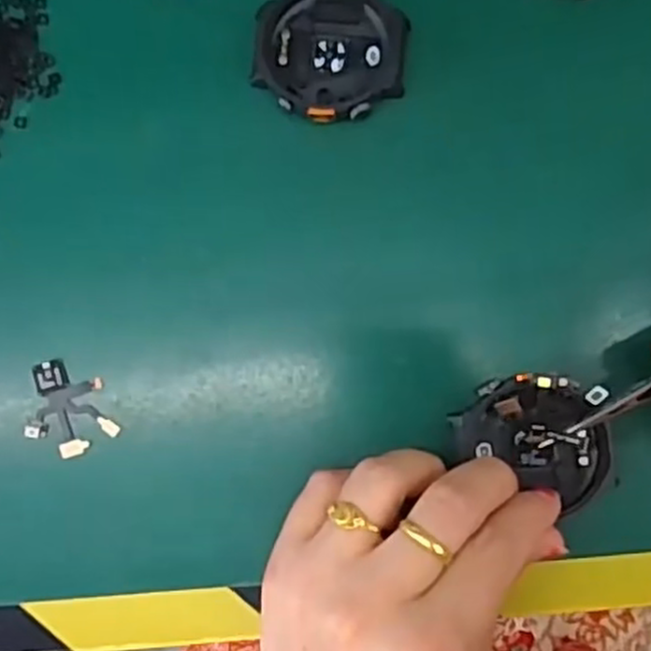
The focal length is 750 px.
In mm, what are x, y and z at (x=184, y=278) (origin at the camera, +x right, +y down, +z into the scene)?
(-52, -17, 273)

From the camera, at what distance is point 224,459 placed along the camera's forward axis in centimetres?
26.6

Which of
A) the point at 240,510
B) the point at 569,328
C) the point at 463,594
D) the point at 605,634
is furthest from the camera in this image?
the point at 605,634

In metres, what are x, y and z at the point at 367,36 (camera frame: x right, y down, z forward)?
(0.015, -0.105, 0.276)

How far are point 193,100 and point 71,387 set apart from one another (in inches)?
4.51

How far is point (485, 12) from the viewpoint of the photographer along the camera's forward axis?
28.2cm

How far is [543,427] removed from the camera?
251 millimetres

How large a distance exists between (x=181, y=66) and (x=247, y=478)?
6.00 inches

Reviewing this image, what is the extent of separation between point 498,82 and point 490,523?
167 mm

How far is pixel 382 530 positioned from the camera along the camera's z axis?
22.2 centimetres

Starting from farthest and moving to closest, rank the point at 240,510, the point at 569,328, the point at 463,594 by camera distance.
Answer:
the point at 569,328
the point at 240,510
the point at 463,594

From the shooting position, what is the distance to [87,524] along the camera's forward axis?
0.867 ft

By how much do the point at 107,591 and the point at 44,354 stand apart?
0.293 feet

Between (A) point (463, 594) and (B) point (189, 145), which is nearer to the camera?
(A) point (463, 594)

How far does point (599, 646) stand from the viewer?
400 mm

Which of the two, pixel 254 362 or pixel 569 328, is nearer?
pixel 254 362

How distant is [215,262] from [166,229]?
23 mm

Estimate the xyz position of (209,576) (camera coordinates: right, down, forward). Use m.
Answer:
(-0.041, 0.089, 0.261)

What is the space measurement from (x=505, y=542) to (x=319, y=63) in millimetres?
178

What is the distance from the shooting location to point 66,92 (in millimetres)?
281

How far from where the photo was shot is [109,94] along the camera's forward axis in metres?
0.280

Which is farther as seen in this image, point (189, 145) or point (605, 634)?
point (605, 634)

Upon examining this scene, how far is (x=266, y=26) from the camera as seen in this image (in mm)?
271
